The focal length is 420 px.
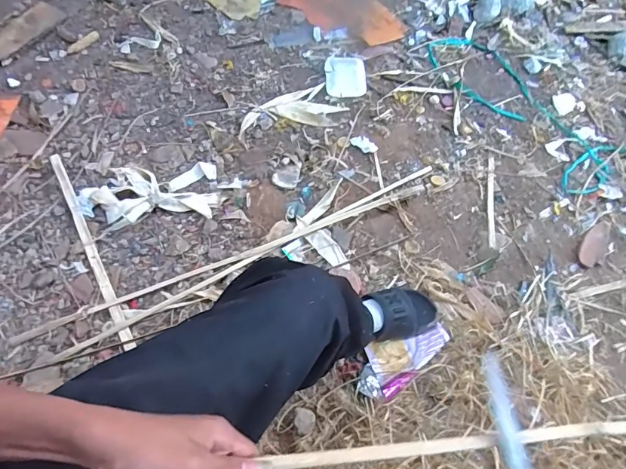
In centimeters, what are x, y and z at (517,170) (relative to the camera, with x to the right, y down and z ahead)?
(55.5, -17.3, 114.5)

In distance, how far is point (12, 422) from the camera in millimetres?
313

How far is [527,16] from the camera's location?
145.4cm

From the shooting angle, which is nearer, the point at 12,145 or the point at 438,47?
the point at 12,145

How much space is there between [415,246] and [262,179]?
1.417 ft

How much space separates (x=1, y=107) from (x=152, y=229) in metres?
0.670

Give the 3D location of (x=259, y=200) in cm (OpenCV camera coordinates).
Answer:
(-13.3, -8.4, 105.9)

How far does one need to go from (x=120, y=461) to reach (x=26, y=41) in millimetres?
1548

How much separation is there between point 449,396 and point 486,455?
4.72 inches

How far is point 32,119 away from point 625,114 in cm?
173.0

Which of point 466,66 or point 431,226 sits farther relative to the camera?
point 466,66

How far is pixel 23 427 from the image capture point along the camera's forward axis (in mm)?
313

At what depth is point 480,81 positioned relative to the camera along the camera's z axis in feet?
4.344

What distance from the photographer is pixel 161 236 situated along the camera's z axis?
1.031m

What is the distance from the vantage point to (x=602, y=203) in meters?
1.086

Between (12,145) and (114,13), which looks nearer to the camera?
(12,145)

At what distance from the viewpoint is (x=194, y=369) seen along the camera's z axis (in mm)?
395

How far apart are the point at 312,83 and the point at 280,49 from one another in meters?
0.200

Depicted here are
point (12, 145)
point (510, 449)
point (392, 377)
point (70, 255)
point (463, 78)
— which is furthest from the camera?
point (463, 78)

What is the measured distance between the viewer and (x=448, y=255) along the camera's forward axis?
1012 mm

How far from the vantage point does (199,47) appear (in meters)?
1.409

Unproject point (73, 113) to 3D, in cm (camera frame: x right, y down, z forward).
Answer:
(-71.0, -35.9, 125.2)

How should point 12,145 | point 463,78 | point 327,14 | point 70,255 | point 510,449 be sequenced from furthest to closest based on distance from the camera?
point 327,14
point 463,78
point 12,145
point 70,255
point 510,449
